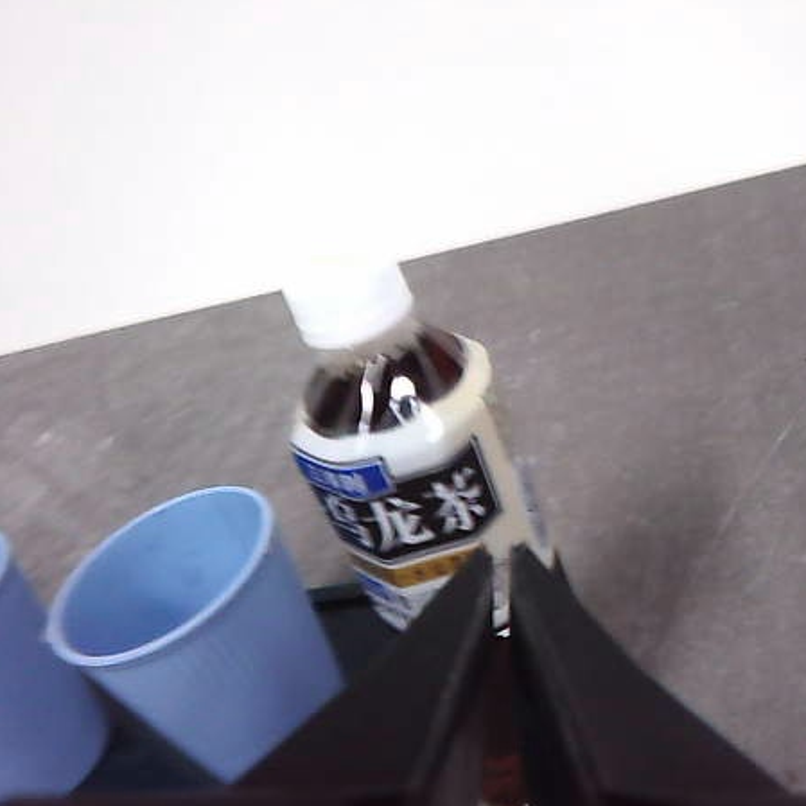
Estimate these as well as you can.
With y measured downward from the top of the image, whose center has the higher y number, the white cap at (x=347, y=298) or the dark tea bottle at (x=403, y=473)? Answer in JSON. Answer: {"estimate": "the dark tea bottle"}
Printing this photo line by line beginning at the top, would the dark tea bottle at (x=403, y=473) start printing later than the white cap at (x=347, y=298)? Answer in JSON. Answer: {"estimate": "yes"}
